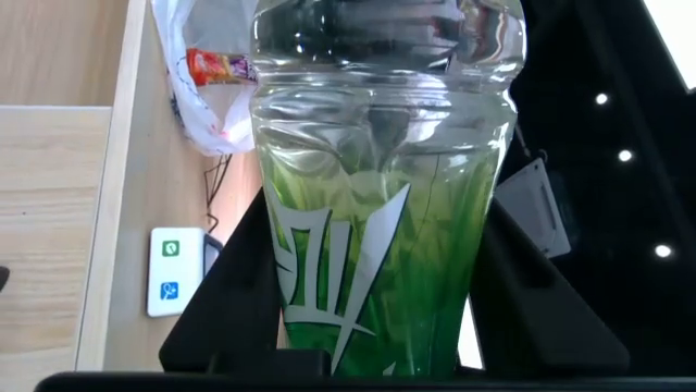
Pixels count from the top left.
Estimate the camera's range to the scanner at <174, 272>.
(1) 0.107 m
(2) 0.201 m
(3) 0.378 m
3
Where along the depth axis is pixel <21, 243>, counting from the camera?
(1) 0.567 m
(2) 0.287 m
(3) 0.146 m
2
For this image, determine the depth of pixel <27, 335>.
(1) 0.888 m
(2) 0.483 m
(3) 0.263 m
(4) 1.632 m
3
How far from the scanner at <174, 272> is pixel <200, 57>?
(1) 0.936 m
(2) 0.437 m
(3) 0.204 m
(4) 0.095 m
2
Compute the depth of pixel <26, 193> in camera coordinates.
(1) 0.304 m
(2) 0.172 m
1
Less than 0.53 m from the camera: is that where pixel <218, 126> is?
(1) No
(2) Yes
1
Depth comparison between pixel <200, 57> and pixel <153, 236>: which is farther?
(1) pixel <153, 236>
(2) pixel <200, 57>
2
